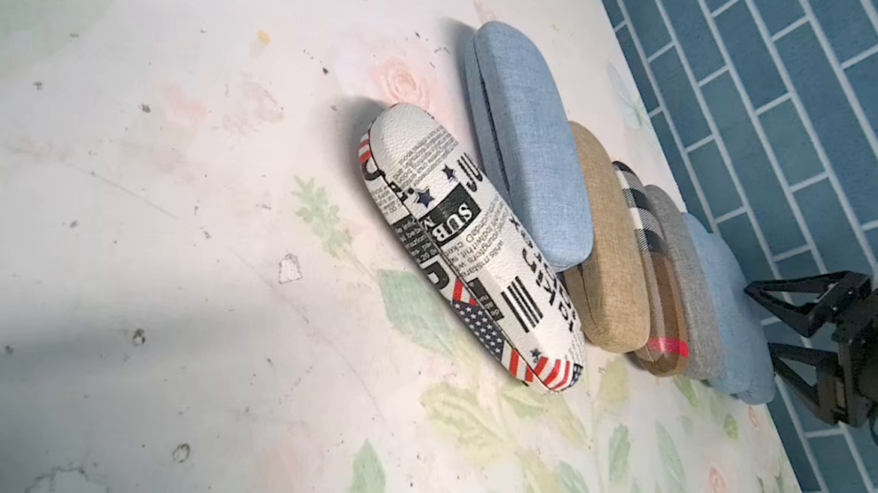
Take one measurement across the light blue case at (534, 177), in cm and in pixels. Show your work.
Real size ≈ 15.3 cm
Opposite edges: (494, 22), (559, 271)
Size in the image = √((559 − 494)² + (271 − 22)²) = 257 px
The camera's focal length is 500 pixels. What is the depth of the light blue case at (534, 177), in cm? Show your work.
Distance = focal length × real size / size in the image = 500 × 15.3 / 257 = 29.8 cm
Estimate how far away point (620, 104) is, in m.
0.555
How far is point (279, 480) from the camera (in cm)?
17.0
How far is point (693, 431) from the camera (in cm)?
40.4
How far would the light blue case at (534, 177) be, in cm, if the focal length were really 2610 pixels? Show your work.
Distance = focal length × real size / size in the image = 2610 × 15.3 / 257 = 155.4 cm
